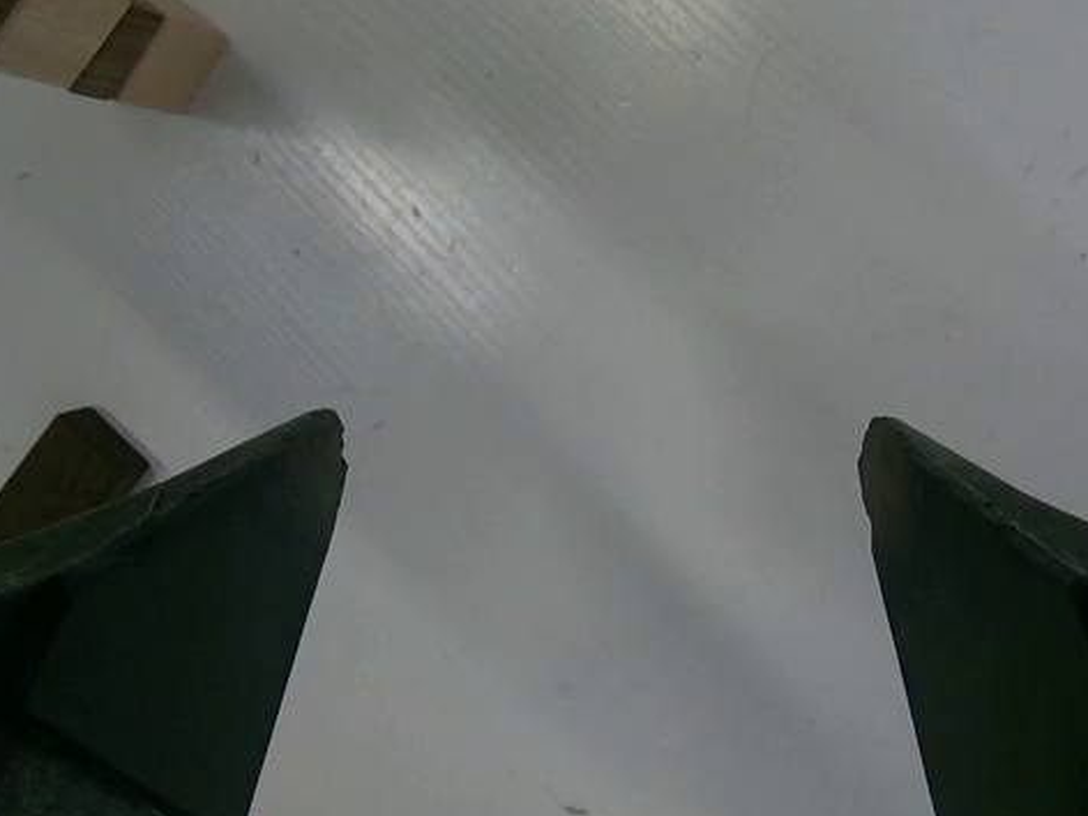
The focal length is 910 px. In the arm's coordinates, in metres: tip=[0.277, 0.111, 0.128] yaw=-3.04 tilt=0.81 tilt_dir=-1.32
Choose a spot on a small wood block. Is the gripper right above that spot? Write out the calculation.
Small wood block: pixel (84, 464)
Spot straight below the gripper: (683, 353)
Offset right in the picture ≈ -0.190 m
Offset up in the picture ≈ -0.037 m
Picture right, in the arm's axes = (cos(yaw), sin(yaw)) = (cos(-3.04), sin(-3.04)) = (-0.995, -0.101)
Picture up, in the arm's axes = (-sin(yaw), cos(yaw)) = (0.101, -0.995)
Move = offset right · picture right + offset up · picture up = -0.190 · (-0.995, -0.101) + (-0.037) · (0.101, -0.995) = (0.185, 0.056) m
Goal = tip + move = (0.277, 0.111) + (0.185, 0.056) = (0.462, 0.167) m
Length of the move = √(0.185² + 0.056²) = 0.193 m
Lined up (within 0.02 m)? 0.193 ≥ 0.02, so no
